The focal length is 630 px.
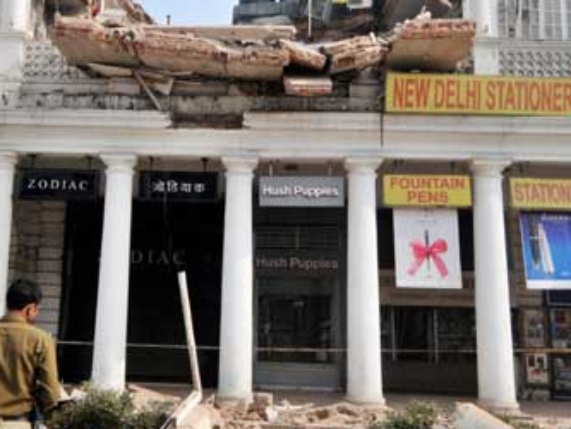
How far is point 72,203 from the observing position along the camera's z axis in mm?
16117

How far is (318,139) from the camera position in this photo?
1326 centimetres

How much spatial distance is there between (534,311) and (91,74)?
40.0 ft

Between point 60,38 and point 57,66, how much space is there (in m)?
1.52

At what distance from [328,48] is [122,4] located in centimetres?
1064

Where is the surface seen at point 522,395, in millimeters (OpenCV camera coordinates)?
(5845, 4482, 15716)

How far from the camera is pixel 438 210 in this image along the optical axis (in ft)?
43.6

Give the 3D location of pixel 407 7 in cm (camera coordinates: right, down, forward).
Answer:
(377, -642, 1970)

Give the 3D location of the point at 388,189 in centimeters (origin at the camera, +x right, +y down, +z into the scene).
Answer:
(212, -51, 1311)

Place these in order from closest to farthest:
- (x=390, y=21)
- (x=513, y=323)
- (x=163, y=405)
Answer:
(x=163, y=405) < (x=513, y=323) < (x=390, y=21)

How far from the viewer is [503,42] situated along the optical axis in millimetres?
14035

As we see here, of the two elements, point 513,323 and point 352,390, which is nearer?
point 352,390

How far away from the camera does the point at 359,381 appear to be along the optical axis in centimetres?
1251

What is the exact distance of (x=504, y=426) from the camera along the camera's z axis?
794 cm

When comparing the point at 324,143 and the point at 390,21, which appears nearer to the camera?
the point at 324,143

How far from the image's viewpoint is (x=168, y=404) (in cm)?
997

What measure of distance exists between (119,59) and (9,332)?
377 inches

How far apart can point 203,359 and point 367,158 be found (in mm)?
6825

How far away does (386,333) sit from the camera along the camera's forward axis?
1647 centimetres

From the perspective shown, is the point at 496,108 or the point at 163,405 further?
the point at 496,108

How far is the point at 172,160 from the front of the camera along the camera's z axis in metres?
14.1

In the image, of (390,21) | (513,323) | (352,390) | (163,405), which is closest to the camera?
(163,405)

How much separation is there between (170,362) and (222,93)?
23.4 feet
